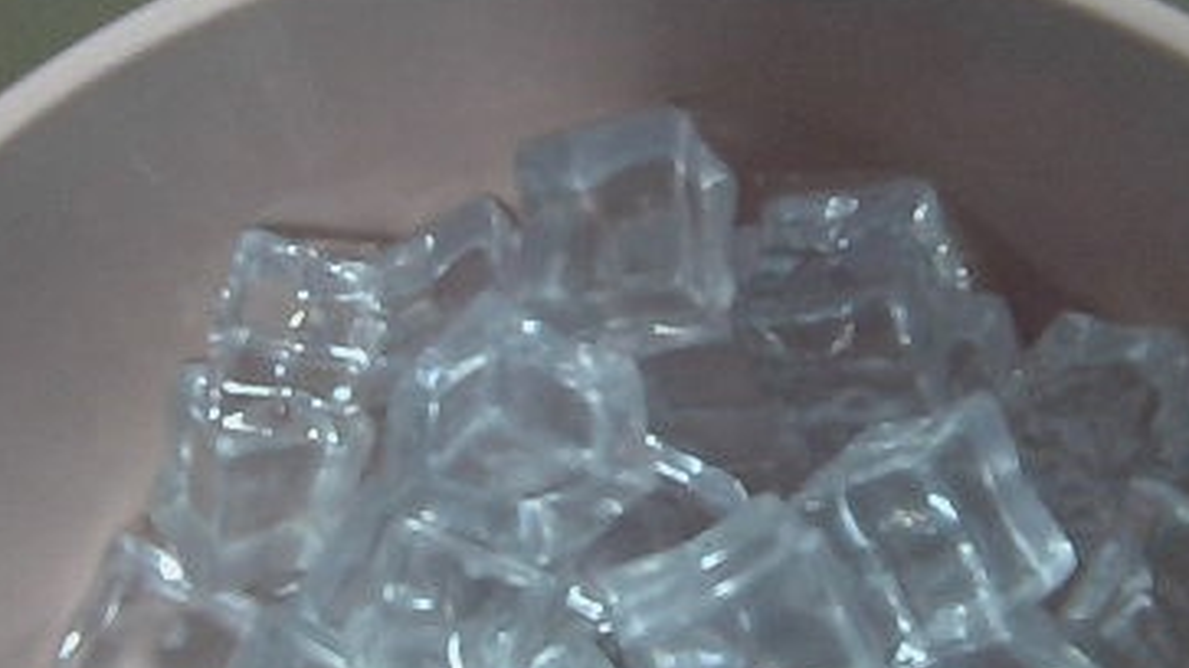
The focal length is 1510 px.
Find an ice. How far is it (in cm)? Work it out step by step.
Pixel: (627, 198)
Edges: (621, 117), (636, 346)
Span in the image = sqrt((636 - 621)^2 + (346 - 117)^2) = 229 px
Real span ≈ 2.7 cm
Depth = focal length * real span / span in the image = 1510 * 2.7 / 229 = 17.8 cm
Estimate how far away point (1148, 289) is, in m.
0.17
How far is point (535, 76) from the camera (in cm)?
16.6
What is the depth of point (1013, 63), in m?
0.14
